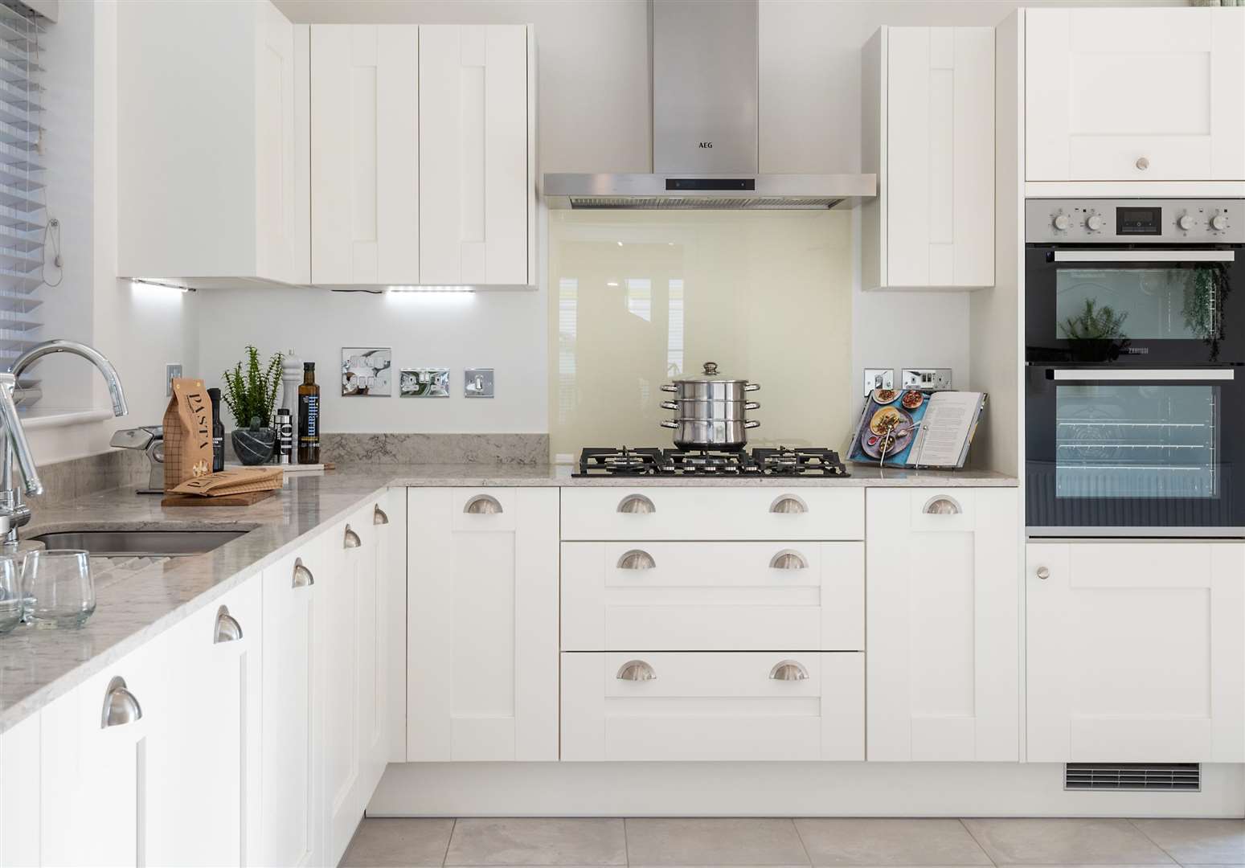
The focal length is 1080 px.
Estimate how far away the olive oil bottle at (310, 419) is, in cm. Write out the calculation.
Edges: (308, 362), (308, 464)
Actual size ≈ 31.9 cm
Apparent size = 464 - 362 = 102 px
Depth = focal length · actual size / apparent size = 1080 · 31.9 / 102 = 337.8 cm
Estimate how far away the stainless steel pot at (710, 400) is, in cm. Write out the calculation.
Edges: (660, 405), (760, 405)
Actual size ≈ 29.6 cm
Apparent size = 760 - 660 = 100 px
Depth = focal length · actual size / apparent size = 1080 · 29.6 / 100 = 319.7 cm
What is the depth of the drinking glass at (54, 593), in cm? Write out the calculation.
Edges: (58, 550), (58, 627)
Actual size ≈ 8.9 cm
Apparent size = 627 - 550 = 77 px
Depth = focal length · actual size / apparent size = 1080 · 8.9 / 77 = 124.8 cm
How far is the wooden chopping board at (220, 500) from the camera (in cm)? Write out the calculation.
Edges: (161, 500), (272, 496)
Actual size ≈ 26.2 cm
Apparent size = √((272 - 161)² + (500 - 496)²) = 111 px
Depth = focal length · actual size / apparent size = 1080 · 26.2 / 111 = 254.9 cm
